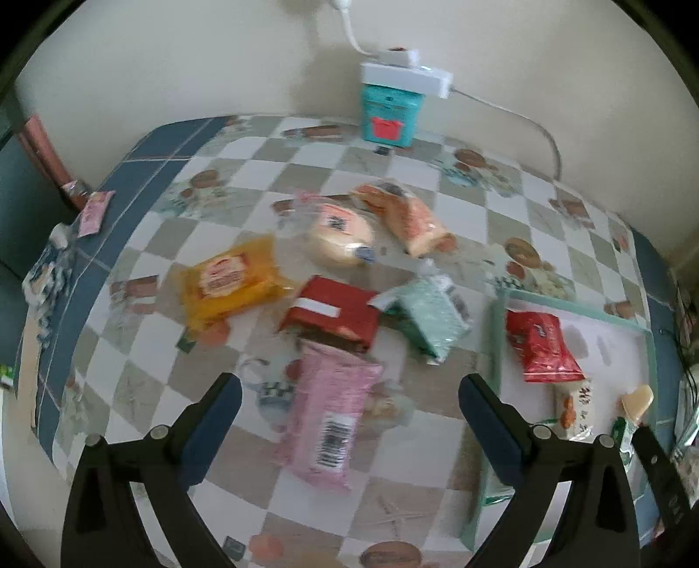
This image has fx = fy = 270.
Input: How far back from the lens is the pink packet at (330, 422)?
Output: 16.2 centimeters.
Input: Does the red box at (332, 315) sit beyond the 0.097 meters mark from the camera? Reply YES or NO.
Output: YES.
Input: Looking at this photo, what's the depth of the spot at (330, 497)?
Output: 16.8 centimeters.
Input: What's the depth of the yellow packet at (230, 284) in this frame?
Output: 20.0 centimeters.
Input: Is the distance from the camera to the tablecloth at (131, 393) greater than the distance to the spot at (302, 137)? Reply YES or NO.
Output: NO.
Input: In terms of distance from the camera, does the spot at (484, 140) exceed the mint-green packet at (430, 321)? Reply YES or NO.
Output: YES.
